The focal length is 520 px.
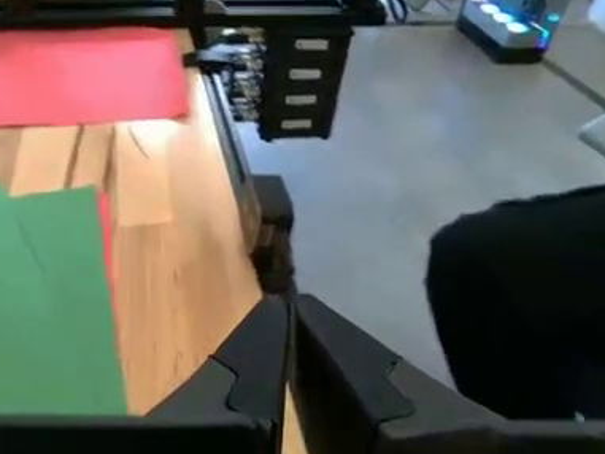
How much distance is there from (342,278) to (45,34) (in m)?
1.012

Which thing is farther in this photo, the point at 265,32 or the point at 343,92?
the point at 343,92

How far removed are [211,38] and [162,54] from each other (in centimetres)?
9.4

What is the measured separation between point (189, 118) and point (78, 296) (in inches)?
10.11

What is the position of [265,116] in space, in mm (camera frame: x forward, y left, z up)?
(814, 60, 173)

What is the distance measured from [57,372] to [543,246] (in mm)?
538

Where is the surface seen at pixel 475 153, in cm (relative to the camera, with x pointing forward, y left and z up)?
(207.1, -65.0, 28.1)

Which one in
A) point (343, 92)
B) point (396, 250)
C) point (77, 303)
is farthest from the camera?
point (343, 92)

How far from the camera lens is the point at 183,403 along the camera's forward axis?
0.200 ft

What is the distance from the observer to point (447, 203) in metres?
1.791

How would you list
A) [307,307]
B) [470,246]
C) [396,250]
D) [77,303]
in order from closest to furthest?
[307,307] → [77,303] → [470,246] → [396,250]

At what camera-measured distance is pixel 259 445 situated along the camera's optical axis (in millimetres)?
35

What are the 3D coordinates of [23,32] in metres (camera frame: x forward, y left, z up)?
(0.639, 0.369, 0.258)

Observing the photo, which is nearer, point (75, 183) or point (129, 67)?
point (75, 183)

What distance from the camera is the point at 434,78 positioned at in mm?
2557

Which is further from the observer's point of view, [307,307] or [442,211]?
[442,211]

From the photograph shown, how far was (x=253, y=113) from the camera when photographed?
0.813 m

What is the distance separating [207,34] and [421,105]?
176.5 cm

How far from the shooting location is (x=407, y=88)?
243.1 centimetres

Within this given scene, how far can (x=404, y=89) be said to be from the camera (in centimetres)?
241.4

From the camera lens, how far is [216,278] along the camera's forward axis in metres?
0.369

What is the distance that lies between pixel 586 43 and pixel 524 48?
1.935 ft

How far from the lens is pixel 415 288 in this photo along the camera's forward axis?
147.3 cm
